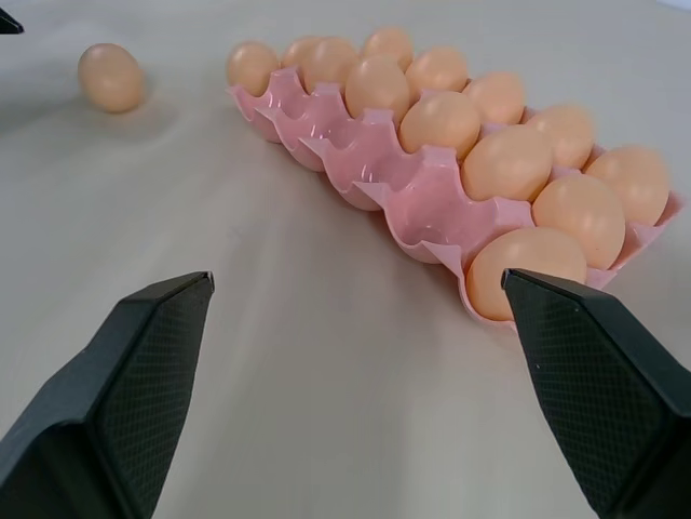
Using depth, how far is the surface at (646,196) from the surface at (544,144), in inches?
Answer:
2 in
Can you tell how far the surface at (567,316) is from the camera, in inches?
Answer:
3 in
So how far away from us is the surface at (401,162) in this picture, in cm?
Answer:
23 cm
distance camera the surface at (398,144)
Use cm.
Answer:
24 cm
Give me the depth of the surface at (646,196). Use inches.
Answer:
8 in
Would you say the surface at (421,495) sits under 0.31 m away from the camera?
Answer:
Yes
